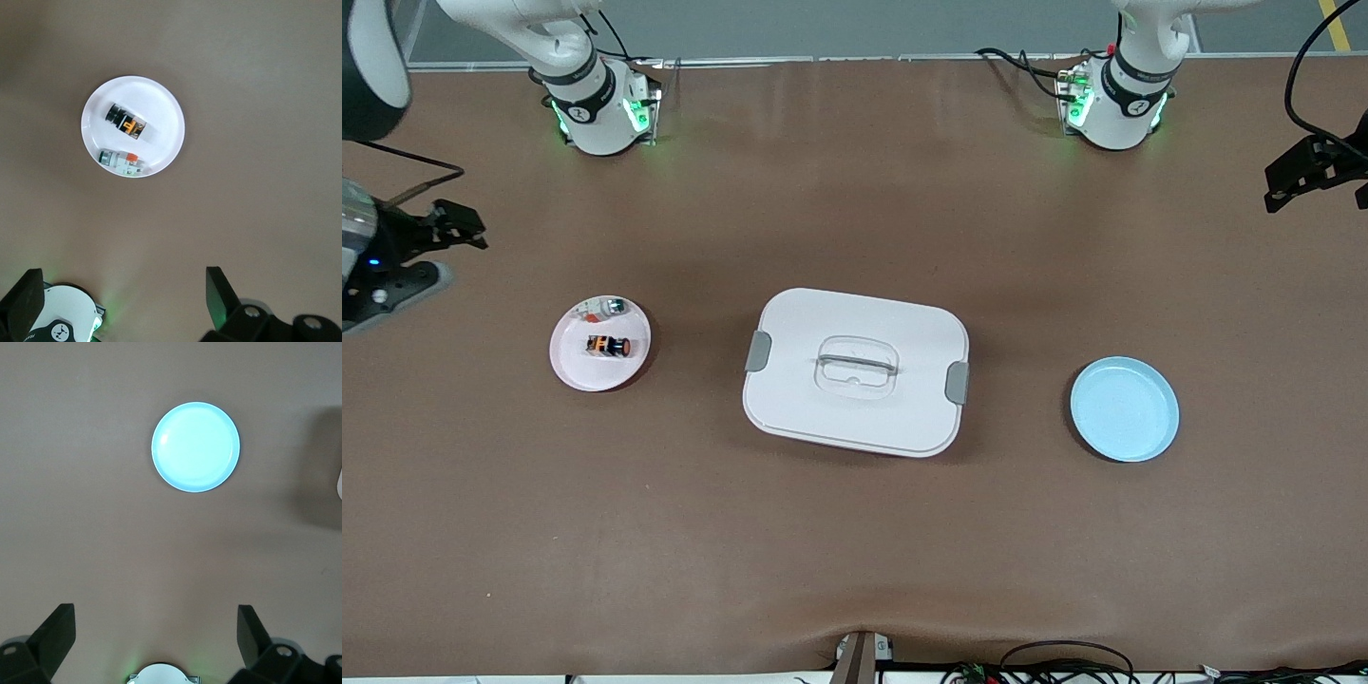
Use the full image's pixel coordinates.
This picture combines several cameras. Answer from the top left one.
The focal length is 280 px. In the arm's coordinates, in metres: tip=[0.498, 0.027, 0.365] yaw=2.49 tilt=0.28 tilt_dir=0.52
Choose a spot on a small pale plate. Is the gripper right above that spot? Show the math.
Small pale plate: at (168, 99)
Going straight down, the gripper lands at: (157, 132)
Offset right in the picture: about 0.020 m
Offset up in the picture: about 0.058 m
Picture right, in the arm's axes = (cos(yaw), sin(yaw)) = (cos(2.49), sin(2.49)) = (-0.795, 0.606)
Picture up, in the arm's axes = (-sin(yaw), cos(yaw)) = (-0.606, -0.795)
Move = offset right * picture right + offset up * picture up = 0.020 * (-0.795, 0.606) + 0.058 * (-0.606, -0.795) = (-0.051, -0.034) m
New position = tip + move = (0.498, 0.027) + (-0.051, -0.034) = (0.447, -0.007) m
Distance to move = sqrt((-0.051)^2 + (-0.034)^2) = 0.061 m
Lined up (within 0.02 m)? 0.061 >= 0.02, so no
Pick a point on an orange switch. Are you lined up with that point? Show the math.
Orange switch: at (127, 124)
Going straight down, the gripper lands at: (157, 132)
Offset right in the picture: about -0.048 m
Offset up in the picture: about 0.020 m
Picture right, in the arm's axes = (cos(yaw), sin(yaw)) = (cos(2.49), sin(2.49)) = (-0.795, 0.606)
Picture up, in the arm's axes = (-sin(yaw), cos(yaw)) = (-0.606, -0.795)
Move = offset right * picture right + offset up * picture up = -0.048 * (-0.795, 0.606) + 0.020 * (-0.606, -0.795) = (0.026, -0.045) m
New position = tip + move = (0.498, 0.027) + (0.026, -0.045) = (0.524, -0.018) m
Distance to move = sqrt(0.026^2 + (-0.045)^2) = 0.052 m
Lined up (within 0.02 m)? 0.052 >= 0.02, so no
